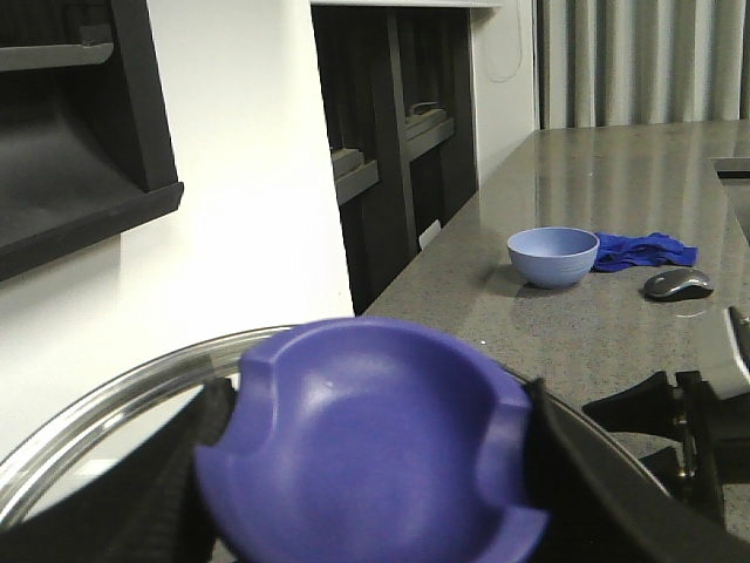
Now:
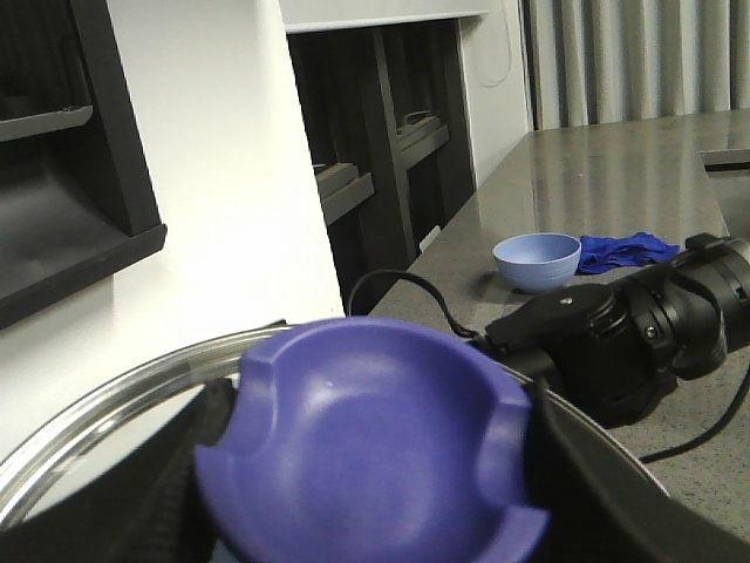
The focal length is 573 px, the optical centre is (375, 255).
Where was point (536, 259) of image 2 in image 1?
[552, 253]
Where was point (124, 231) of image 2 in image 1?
[139, 186]
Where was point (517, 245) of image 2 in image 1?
[533, 238]
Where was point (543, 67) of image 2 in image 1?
[553, 65]
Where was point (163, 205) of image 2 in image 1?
[180, 162]
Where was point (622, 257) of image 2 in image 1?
[638, 256]
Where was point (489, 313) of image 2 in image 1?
[500, 306]
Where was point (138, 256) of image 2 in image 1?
[152, 214]
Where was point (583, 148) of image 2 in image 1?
[590, 149]
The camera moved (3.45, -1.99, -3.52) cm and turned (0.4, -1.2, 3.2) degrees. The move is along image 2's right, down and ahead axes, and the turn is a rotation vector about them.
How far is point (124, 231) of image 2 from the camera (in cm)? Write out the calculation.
Same point in image 1: (139, 186)
Lens distortion: small
With the camera's turn undone = (139, 186) rotated by (-0.4, 1.2, -3.2) degrees = (150, 203)
Parallax in y = 203 - 231 = -28 px
Pixels from centre = 203 - 255 = -52 px
Depth = (focal length * move down - pixels from centre * move ahead) / parallax = (573 * (-1.99) - (-52) * (-3.52)) / (-28) = (-1140.27 - 183.04) / (-28) = -1323.31 / (-28) = 47.3 cm
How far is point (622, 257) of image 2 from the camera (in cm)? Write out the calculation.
Same point in image 1: (638, 256)
Lens distortion: small
With the camera's turn undone = (638, 256) rotated by (-0.4, 1.2, -3.2) degrees = (652, 245)
Parallax in x = 652 - 622 = 30 px
Pixels from centre = 652 - 375 = 277 px
Depth = (focal length * move right - pixels from centre * move ahead) / parallax = (573 * 3.45 - 277 * (-3.52)) / 30 = (1976.85 - (-975.04)) / 30 = 2951.89 / 30 = 98.4 cm
